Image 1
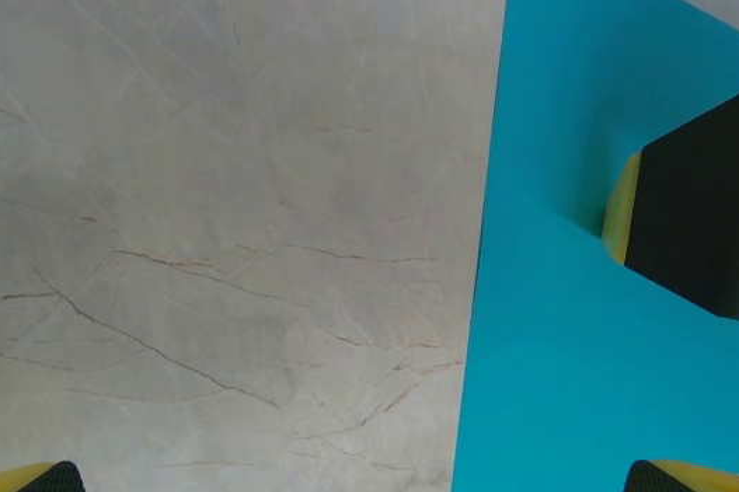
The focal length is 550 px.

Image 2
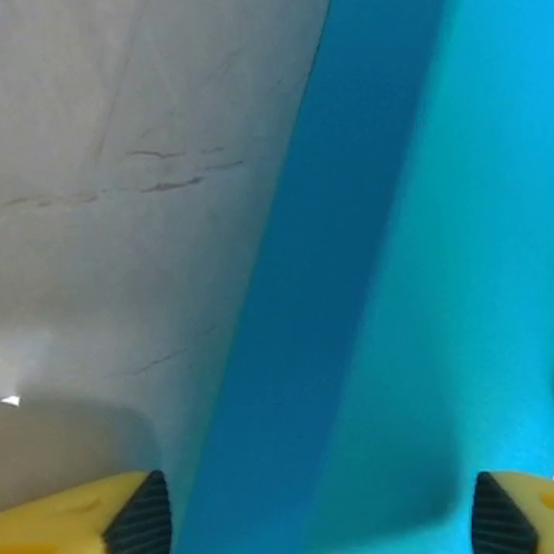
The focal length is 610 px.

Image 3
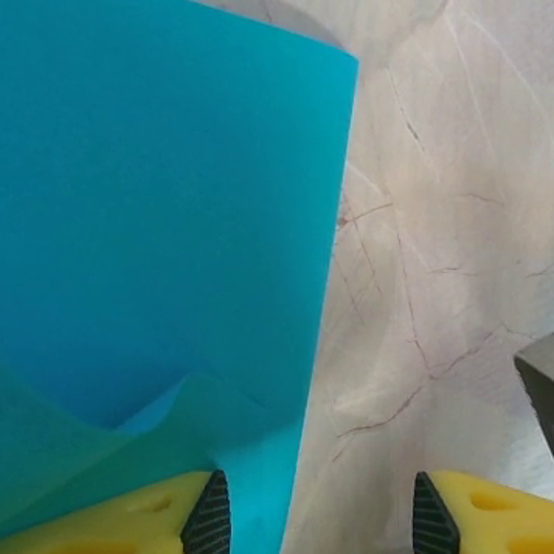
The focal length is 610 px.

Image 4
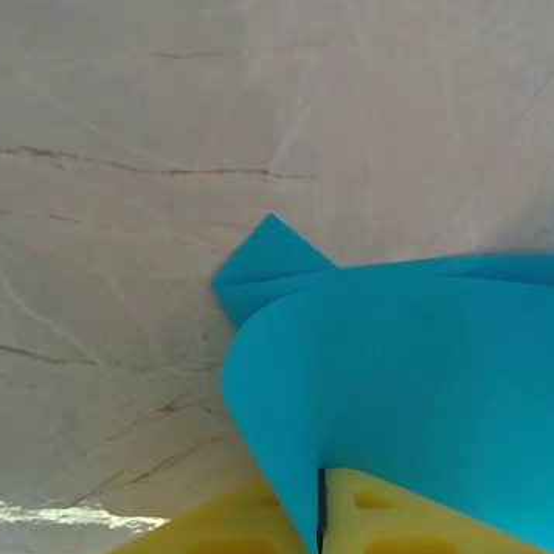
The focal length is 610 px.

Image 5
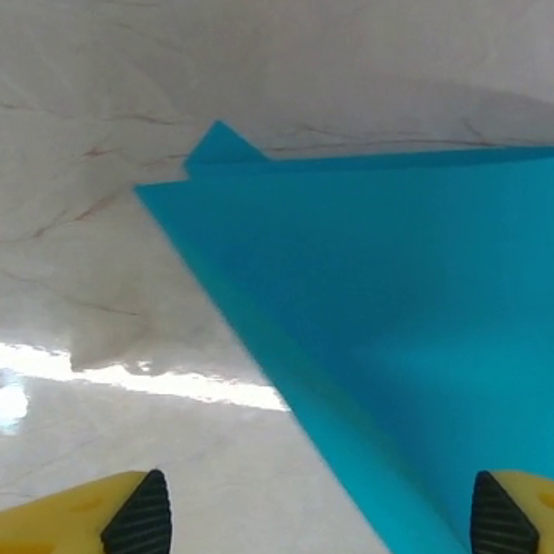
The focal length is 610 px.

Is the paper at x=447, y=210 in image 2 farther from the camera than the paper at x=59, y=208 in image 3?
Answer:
Yes
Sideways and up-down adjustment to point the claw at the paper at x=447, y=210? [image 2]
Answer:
Right: 18 mm, up: 43 mm
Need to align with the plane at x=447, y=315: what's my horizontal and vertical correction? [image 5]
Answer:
Right: 27 mm, up: 8 mm
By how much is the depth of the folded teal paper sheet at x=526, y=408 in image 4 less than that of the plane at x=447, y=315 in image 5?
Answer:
38 mm
